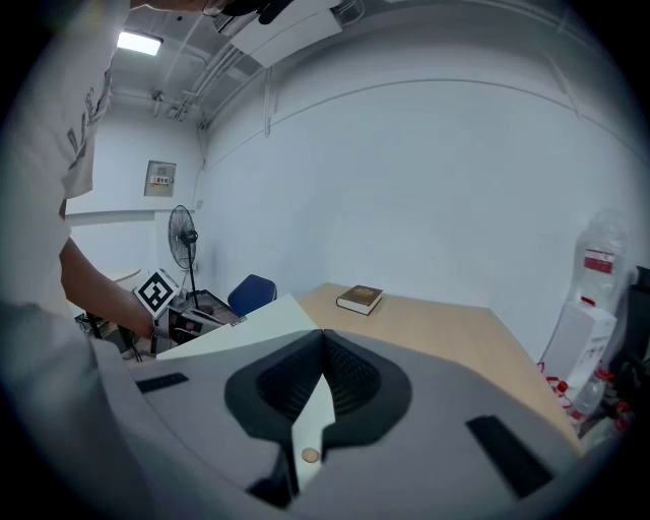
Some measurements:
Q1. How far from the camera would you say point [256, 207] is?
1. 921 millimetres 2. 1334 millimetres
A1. 2

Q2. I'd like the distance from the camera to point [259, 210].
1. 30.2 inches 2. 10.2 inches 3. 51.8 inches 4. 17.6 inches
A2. 3

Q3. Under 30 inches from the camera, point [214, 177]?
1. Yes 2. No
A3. 2

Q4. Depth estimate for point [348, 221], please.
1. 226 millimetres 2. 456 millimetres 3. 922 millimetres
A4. 3

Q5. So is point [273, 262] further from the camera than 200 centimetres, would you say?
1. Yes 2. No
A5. 2

